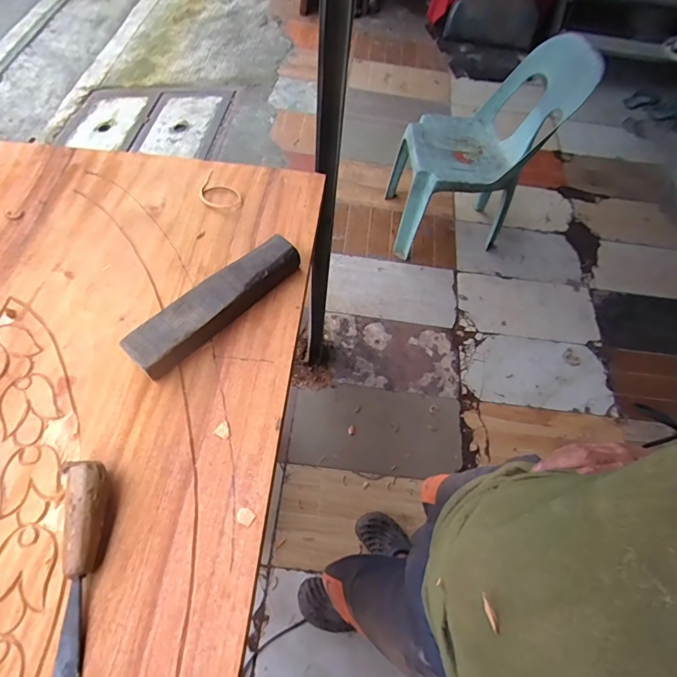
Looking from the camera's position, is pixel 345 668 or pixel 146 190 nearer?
pixel 146 190

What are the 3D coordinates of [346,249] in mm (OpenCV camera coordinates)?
(36, -393, 1838)

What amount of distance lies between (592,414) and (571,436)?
13.0cm

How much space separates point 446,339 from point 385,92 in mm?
1553

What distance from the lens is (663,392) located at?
1613mm

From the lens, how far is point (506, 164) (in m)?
1.554

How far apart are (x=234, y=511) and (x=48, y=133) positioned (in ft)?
8.614

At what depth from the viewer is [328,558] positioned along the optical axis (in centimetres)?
126.1

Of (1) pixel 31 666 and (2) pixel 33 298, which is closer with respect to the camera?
(1) pixel 31 666

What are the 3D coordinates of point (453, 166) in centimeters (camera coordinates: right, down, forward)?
(43.0, -64.1, 155.5)

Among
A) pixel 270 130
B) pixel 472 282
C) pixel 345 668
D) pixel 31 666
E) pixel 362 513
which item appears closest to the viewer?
pixel 31 666

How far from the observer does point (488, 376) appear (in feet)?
5.207

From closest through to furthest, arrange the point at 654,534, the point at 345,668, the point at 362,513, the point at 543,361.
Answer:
the point at 654,534 → the point at 345,668 → the point at 362,513 → the point at 543,361

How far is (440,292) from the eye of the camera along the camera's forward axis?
176.8 centimetres

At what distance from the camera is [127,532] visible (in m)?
0.448

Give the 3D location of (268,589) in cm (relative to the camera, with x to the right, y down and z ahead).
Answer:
(-20.3, 72.7, 121.1)

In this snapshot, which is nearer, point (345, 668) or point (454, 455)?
point (345, 668)

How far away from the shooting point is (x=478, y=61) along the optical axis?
7.691ft

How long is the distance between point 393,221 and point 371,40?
121.7 centimetres

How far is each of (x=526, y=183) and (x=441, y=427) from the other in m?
1.333

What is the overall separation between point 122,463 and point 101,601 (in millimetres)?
135

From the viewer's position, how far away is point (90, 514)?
426 millimetres

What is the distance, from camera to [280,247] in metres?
0.591
